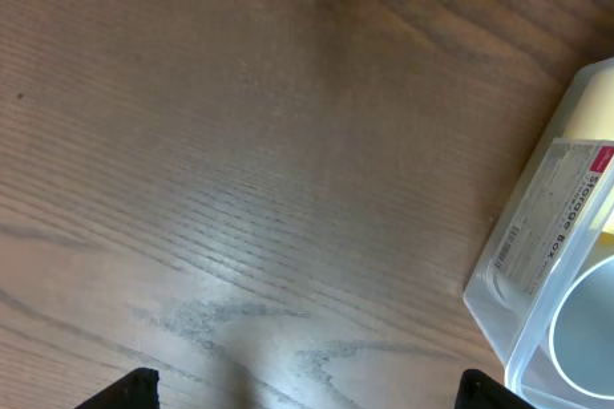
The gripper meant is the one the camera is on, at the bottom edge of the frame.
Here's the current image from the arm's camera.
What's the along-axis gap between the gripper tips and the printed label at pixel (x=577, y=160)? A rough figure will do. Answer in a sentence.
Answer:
Only counting the approach direction, the printed label at pixel (x=577, y=160) is forward of the fingertip plane by 14 centimeters.
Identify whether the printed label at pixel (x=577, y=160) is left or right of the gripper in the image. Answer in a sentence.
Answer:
The printed label at pixel (x=577, y=160) is positioned to the gripper's right.
